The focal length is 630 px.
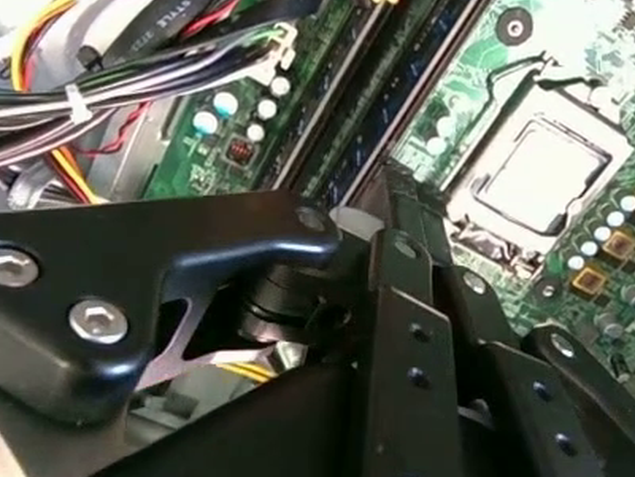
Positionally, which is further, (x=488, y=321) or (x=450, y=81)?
(x=450, y=81)

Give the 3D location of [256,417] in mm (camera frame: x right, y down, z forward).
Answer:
(-7, 21, 74)

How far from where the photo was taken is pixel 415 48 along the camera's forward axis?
0.19 metres

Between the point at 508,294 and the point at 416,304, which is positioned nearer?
the point at 416,304

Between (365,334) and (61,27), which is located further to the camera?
(61,27)

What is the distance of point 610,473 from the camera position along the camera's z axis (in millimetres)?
100

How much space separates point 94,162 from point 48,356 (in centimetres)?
17.4

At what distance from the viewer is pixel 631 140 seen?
0.21m

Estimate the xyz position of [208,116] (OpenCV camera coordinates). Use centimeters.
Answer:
(-3.5, -4.0, 20.8)

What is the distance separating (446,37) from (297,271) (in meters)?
0.11

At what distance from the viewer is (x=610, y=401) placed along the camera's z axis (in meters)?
0.11

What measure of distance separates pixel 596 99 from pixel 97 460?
0.631 ft

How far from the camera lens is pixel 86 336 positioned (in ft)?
0.23

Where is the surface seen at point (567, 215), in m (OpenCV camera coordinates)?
(0.090, -0.008, 0.223)

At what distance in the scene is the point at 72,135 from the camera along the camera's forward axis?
160 millimetres

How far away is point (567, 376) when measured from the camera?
0.354ft

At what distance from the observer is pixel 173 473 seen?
63 millimetres

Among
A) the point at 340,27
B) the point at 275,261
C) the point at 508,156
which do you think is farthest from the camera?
the point at 508,156

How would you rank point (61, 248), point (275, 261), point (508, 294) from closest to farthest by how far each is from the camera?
point (61, 248) < point (275, 261) < point (508, 294)

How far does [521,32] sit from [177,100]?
0.383 feet

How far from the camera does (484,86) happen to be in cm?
20.7
